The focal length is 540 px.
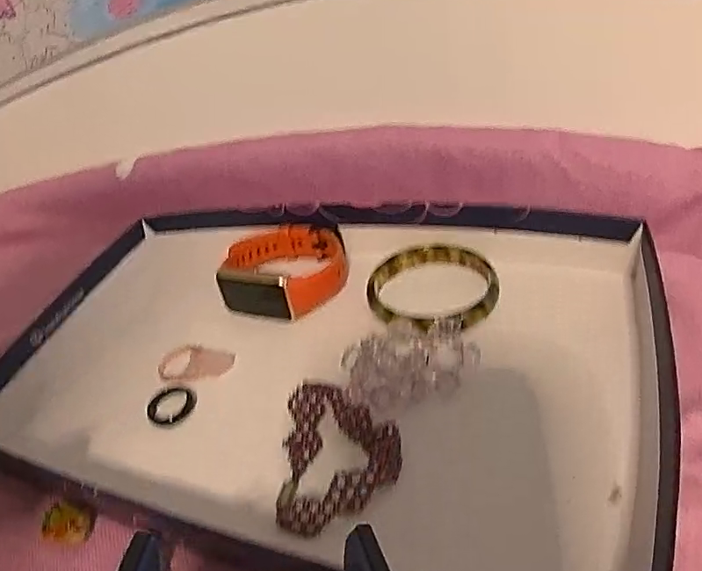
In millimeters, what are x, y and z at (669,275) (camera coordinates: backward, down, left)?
(-230, -14, -155)

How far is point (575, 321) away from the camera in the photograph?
0.223m

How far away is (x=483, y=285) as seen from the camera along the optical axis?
252 millimetres

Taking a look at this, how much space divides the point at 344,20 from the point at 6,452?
303 millimetres

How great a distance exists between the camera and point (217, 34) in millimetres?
343

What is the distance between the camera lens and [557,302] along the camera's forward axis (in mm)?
234

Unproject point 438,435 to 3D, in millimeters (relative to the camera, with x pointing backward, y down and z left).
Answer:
(-188, 52, -33)

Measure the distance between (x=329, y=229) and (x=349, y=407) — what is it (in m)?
0.119

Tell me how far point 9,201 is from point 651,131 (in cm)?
57.6

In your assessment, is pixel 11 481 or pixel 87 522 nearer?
pixel 87 522

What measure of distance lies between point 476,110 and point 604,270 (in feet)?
0.424

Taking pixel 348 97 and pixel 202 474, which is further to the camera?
pixel 348 97

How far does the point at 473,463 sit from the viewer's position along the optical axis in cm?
17.5

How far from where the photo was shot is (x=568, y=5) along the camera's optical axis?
0.257 metres

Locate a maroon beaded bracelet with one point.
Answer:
[336,461]

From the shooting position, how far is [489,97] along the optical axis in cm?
30.9

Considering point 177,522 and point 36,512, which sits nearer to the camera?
point 177,522

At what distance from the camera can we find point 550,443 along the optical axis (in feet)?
0.577
